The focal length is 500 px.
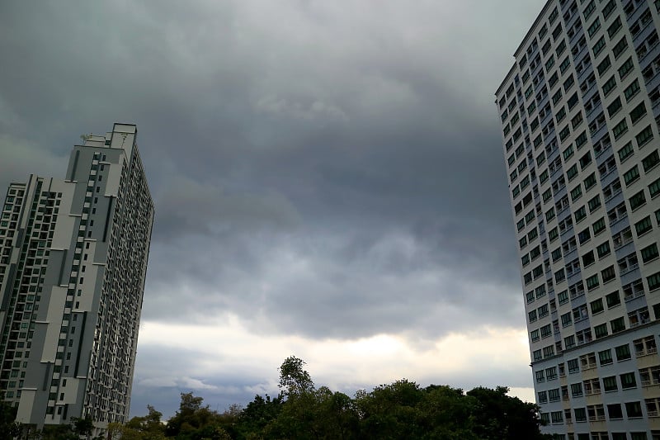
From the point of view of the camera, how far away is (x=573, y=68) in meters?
75.1

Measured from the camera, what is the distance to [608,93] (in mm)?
66938

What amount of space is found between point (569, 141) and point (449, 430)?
190ft

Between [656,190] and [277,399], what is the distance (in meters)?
60.0

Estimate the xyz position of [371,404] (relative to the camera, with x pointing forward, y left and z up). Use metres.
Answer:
(33.25, -2.80, -12.41)

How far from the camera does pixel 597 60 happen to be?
69375 mm

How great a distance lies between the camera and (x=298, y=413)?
32.3 meters

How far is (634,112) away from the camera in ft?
203

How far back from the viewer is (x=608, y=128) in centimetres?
6656

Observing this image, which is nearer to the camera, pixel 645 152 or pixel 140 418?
pixel 645 152

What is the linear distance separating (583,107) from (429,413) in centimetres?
5667

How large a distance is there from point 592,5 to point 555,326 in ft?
158

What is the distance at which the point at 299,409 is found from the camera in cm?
3247

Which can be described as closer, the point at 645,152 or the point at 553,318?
the point at 645,152

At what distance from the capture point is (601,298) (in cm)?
6569

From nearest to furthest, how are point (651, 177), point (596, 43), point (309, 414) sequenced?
point (309, 414) → point (651, 177) → point (596, 43)

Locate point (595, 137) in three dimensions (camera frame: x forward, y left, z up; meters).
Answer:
(69.44, -37.18, 11.57)

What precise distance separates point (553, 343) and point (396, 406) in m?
54.8

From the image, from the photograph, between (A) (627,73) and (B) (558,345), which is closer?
(A) (627,73)

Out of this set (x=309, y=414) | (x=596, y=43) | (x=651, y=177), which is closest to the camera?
(x=309, y=414)

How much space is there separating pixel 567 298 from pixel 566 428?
61.1 ft

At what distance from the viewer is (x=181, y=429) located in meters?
74.5

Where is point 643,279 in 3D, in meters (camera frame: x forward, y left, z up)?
(57.84, -36.66, -6.94)
